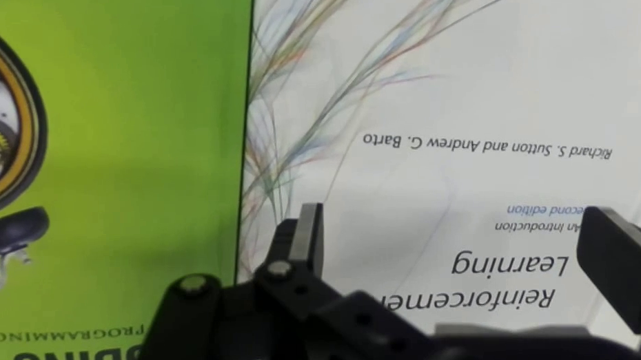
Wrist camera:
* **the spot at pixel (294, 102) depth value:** 6 inches.
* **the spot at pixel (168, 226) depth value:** 6 inches.
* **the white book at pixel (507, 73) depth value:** 6 inches.
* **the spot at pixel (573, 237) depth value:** 8 inches.
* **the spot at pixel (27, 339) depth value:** 7 inches.
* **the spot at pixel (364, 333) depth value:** 3 inches.
